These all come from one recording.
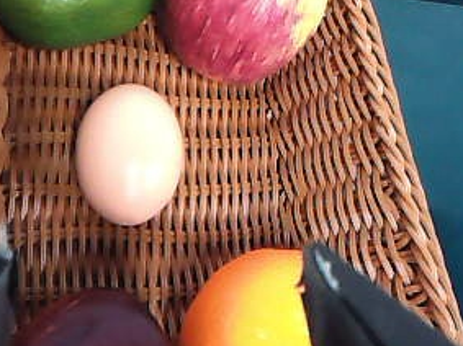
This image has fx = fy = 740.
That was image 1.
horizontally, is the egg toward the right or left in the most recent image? Left.
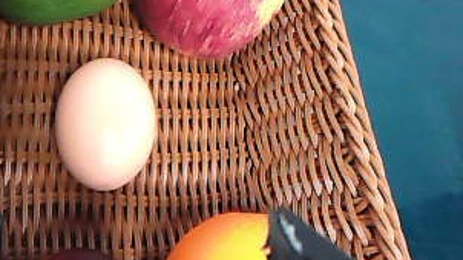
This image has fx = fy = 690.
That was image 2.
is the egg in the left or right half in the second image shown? Left.
